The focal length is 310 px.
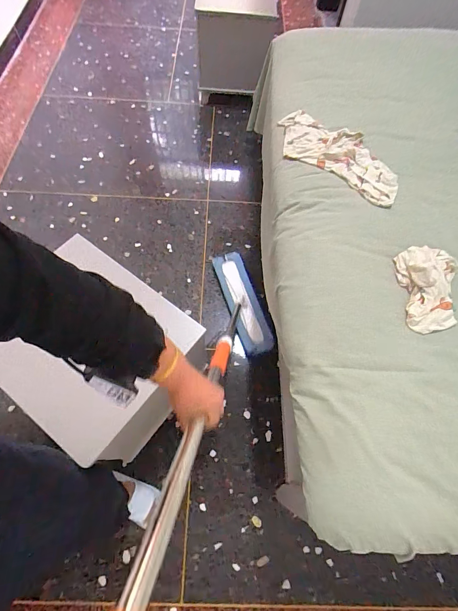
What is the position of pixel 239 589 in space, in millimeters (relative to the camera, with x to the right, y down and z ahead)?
(29, 808, 892)

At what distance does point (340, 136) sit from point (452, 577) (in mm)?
1311

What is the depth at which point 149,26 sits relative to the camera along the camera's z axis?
1.800 meters

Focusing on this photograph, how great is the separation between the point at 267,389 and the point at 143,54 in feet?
6.466

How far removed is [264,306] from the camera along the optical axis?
123.4 centimetres

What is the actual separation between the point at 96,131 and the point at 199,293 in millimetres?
1037

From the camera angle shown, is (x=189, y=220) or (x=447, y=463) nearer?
(x=447, y=463)

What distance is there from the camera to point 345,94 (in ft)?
3.313

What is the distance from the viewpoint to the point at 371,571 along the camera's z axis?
0.912m

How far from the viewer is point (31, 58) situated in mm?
1711

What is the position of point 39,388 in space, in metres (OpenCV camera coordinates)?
(-0.409, 0.178, 0.676)

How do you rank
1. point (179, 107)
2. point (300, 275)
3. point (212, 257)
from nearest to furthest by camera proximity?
1. point (300, 275)
2. point (212, 257)
3. point (179, 107)

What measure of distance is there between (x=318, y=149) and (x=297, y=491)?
104.4cm

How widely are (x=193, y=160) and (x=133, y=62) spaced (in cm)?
81.7

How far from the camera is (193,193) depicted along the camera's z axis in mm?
1457

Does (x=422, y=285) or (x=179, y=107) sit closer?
(x=422, y=285)

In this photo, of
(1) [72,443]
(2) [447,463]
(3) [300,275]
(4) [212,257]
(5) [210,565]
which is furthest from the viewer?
(4) [212,257]

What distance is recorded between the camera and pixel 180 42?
1853 millimetres

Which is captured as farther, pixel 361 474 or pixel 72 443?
pixel 72 443

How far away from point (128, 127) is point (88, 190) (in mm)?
428

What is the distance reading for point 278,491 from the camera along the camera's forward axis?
99.7 cm

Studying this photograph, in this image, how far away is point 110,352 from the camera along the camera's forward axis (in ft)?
1.176

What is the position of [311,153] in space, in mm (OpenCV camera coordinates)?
(241, -443, 914)
